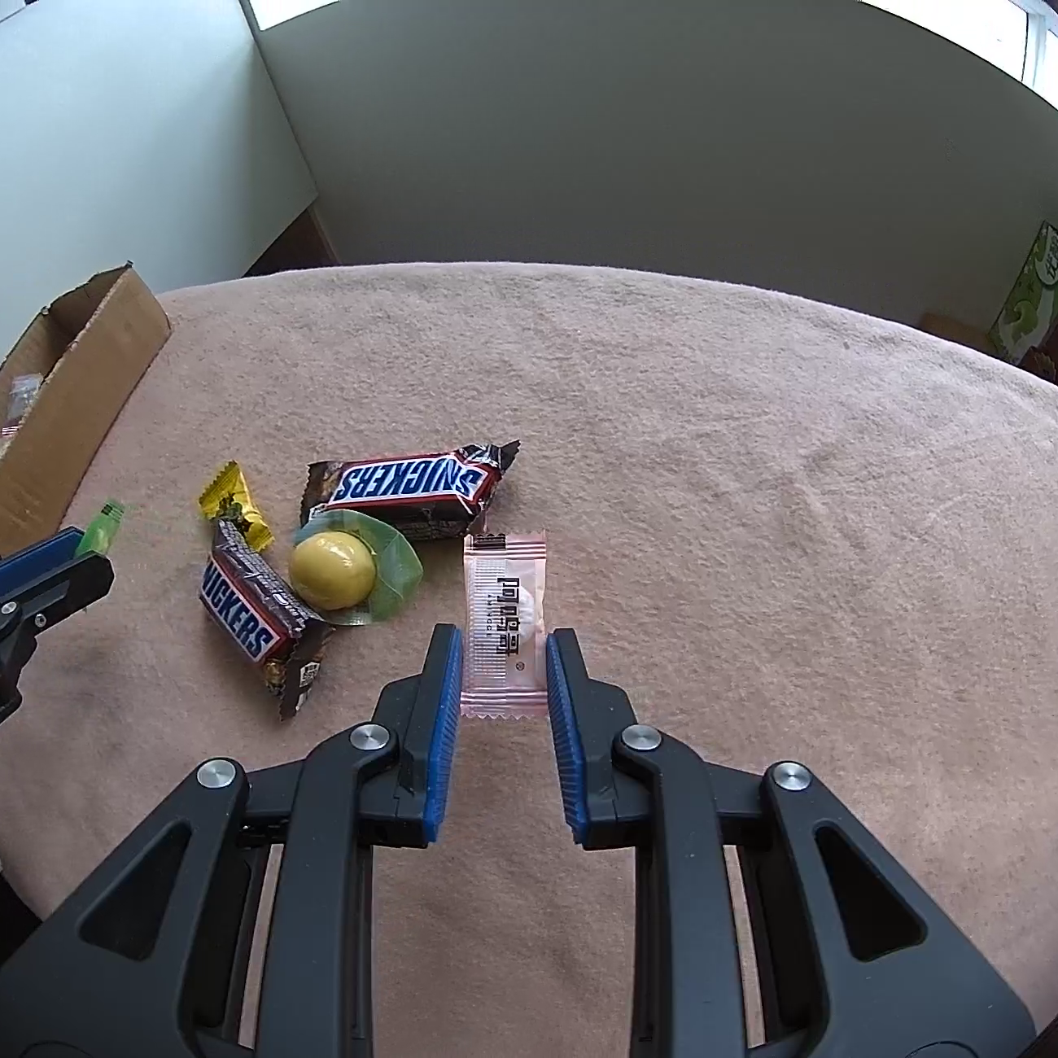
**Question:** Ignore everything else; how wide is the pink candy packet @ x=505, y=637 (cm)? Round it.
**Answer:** I'd put it at 2 cm.

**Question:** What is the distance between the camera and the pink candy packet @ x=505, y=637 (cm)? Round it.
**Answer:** About 12 cm.

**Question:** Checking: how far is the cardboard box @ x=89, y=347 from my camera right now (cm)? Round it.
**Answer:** Approximately 22 cm.

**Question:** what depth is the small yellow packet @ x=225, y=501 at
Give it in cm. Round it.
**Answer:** Looks like 19 cm.

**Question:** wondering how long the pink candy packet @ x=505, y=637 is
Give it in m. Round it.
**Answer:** That's around 0.05 m.

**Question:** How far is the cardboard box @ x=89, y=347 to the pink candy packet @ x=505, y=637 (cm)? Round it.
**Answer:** roughly 30 cm

